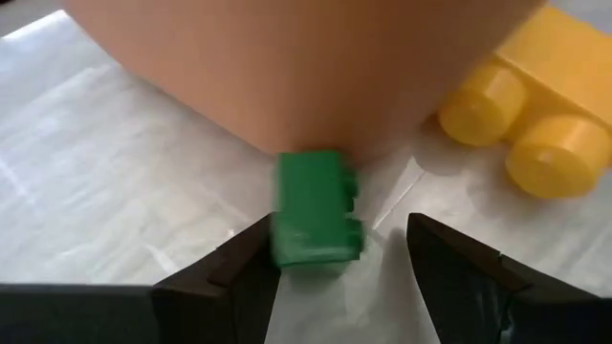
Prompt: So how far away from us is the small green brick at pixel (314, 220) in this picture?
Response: Roughly 8.2 centimetres.

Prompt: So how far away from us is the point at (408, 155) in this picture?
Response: Roughly 13.6 centimetres.

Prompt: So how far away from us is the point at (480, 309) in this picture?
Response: Roughly 6.6 centimetres.

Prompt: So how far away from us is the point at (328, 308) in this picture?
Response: Roughly 11.1 centimetres.

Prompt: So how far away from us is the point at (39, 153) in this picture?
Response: Roughly 12.6 centimetres.

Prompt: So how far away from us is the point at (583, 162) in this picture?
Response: Roughly 10.1 centimetres.

